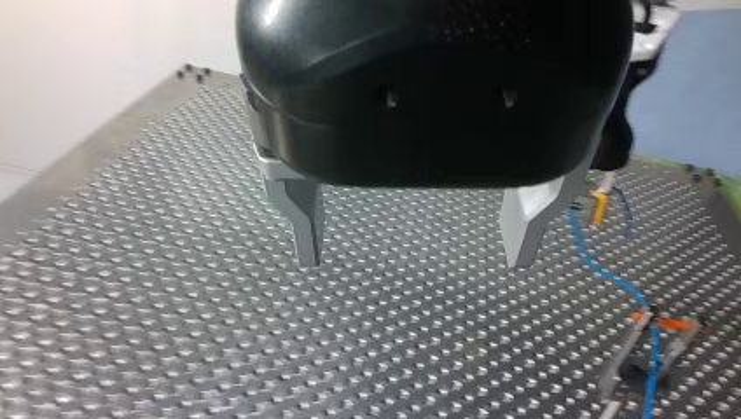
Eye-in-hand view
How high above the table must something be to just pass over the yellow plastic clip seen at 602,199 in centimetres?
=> 12.7cm
